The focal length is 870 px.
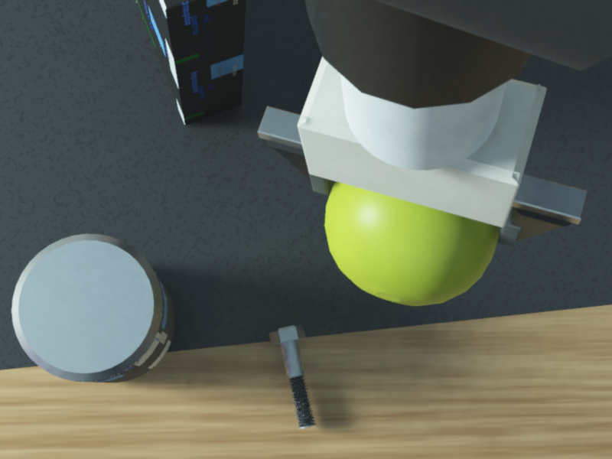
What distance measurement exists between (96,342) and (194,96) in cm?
16.6

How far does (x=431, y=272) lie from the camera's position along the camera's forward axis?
1.116ft

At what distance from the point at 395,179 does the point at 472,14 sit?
144 millimetres

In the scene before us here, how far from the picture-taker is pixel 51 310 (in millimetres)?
430

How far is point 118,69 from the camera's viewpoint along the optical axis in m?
0.569

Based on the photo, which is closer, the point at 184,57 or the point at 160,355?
the point at 184,57

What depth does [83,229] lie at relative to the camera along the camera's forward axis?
548mm

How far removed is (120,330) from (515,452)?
0.268m

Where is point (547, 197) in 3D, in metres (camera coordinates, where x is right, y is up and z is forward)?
(0.085, 0.011, 0.309)

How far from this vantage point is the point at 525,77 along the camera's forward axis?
592 millimetres

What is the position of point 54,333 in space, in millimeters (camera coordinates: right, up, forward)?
(-123, -51, 428)

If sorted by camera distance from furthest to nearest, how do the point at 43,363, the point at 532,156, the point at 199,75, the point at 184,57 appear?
the point at 532,156, the point at 199,75, the point at 184,57, the point at 43,363

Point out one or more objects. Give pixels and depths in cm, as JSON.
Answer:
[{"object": "bolt", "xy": [294, 370], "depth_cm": 52.9}]

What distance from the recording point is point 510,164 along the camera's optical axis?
0.265 m

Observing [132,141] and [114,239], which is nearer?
[114,239]

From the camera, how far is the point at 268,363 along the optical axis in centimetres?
54.4

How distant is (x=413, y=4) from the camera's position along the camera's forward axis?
158 millimetres

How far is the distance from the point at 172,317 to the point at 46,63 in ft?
0.624
